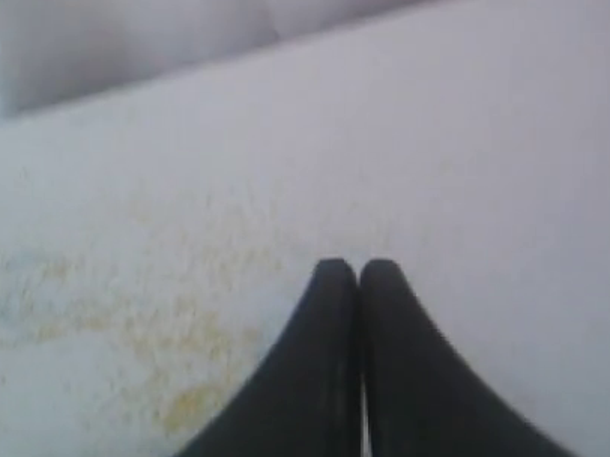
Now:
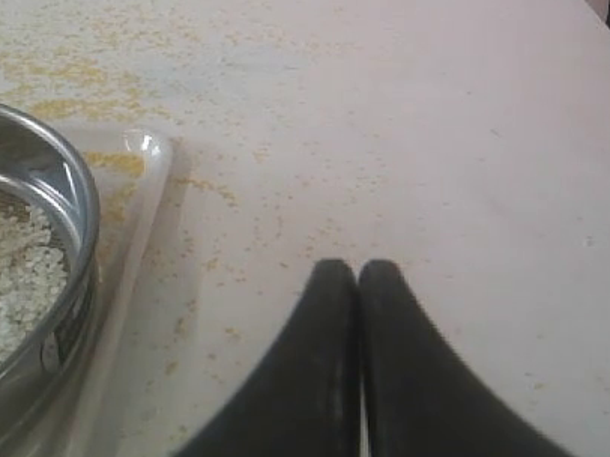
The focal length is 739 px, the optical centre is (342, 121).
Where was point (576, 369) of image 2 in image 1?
out of view
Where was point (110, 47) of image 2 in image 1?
[225, 286]
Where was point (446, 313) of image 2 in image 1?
out of view
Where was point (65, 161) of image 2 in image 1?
out of view
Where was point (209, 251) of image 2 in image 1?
out of view
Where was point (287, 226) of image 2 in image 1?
out of view
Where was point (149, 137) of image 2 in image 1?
hidden
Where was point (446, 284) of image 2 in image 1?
out of view
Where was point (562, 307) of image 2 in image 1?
out of view
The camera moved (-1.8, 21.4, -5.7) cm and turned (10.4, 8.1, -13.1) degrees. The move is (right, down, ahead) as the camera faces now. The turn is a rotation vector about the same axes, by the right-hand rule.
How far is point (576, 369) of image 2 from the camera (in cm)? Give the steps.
Match in image 1: out of view, so can't triangulate
Depth by eye ≈ 30.3 cm
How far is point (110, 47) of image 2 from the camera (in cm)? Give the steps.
Match in image 1: (225, 286)
Lens distortion: small
Without the rotation = (225, 286) rotated by (-10.4, -8.1, 13.1) degrees = (51, 395)
Disparity in y = 395 - 47 = 348 px
Pixels from centre = 395 - 121 = 274 px
Depth = (focal length * move down - pixels from centre * move ahead) / disparity = (739 * 21.4 - 274 * (-5.7)) / 348 = (15814.6 - (-1561.8)) / 348 = 17376.4 / 348 = 49.9 cm
